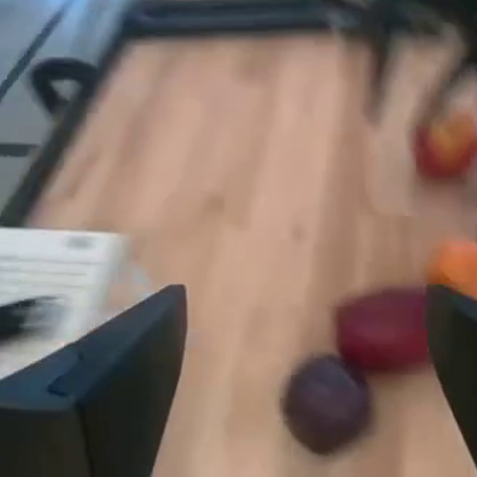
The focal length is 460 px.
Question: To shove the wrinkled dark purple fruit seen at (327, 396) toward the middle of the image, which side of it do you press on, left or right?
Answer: Right

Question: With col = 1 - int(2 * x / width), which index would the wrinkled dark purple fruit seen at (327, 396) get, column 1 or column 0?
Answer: Column 0

